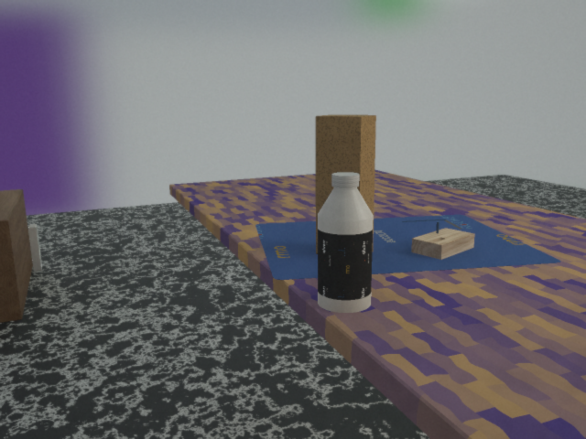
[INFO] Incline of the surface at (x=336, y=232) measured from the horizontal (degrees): 89
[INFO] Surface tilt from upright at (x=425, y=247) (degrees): 1
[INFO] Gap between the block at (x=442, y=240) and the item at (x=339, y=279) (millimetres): 191
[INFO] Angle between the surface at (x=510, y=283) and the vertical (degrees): 90
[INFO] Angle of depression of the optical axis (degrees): 13
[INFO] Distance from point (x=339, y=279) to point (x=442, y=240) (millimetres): 276
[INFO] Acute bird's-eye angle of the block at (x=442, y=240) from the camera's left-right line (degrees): 42
